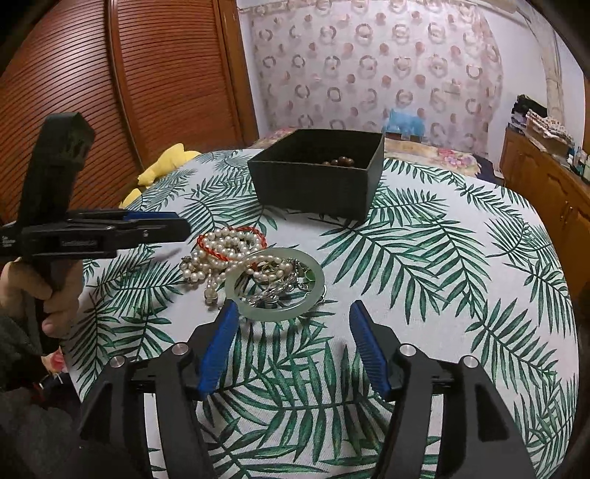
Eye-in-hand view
the dark open box at (x=321, y=173) depth estimate (cm): 19.8
sensor-to-round table at (x=461, y=295) distance (cm): 13.9
the dark open box at (x=321, y=173) / the round table at (x=461, y=295) distance (cm): 16.0
